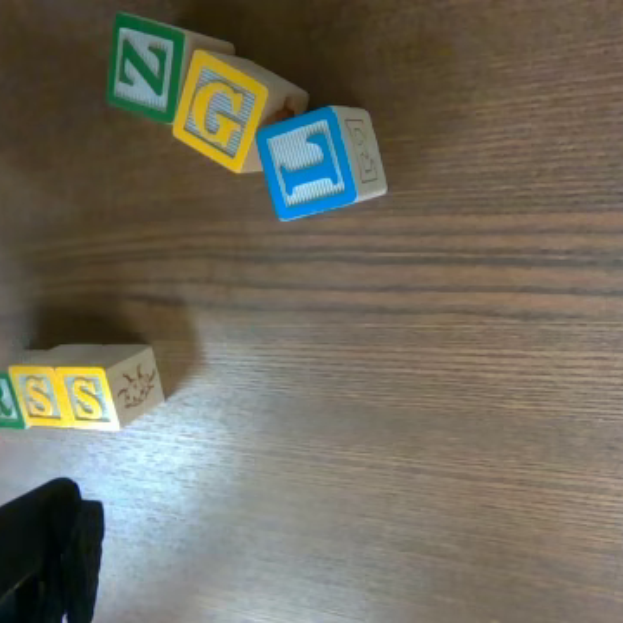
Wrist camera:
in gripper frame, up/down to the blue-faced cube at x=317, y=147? up 4.4 cm
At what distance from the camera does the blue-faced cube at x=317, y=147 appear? about 17.6 cm
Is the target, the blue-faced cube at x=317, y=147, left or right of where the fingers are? left
